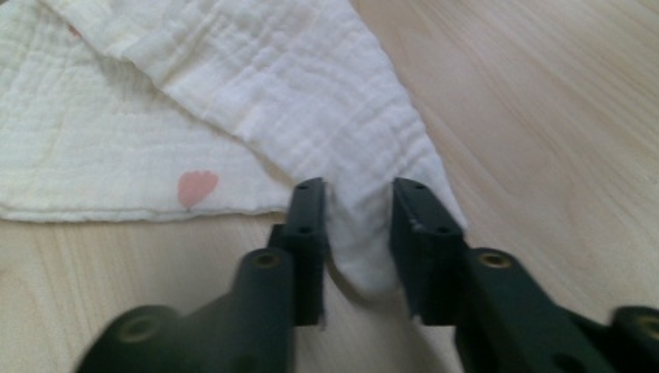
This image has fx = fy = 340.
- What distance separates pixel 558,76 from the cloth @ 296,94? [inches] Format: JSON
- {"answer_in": 4.7}
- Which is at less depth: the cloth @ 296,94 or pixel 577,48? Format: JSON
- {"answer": "cloth @ 296,94"}
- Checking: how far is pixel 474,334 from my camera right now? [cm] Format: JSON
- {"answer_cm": 6.2}
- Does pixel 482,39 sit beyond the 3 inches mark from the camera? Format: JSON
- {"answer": true}
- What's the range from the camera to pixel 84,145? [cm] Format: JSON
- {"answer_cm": 10.5}
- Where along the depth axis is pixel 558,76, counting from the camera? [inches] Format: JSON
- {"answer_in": 5.8}
